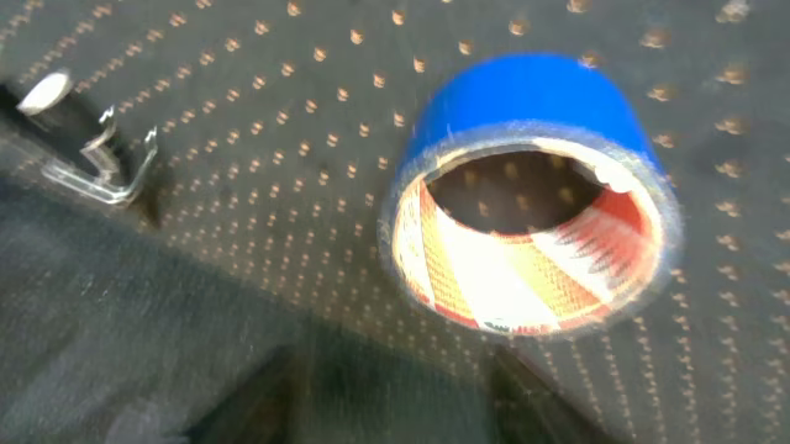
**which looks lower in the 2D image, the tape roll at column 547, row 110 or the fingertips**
The fingertips.

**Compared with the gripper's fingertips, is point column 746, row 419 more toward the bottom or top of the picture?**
Bottom.

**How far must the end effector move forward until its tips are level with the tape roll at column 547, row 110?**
43 millimeters.

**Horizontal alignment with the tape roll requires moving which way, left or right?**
Right.

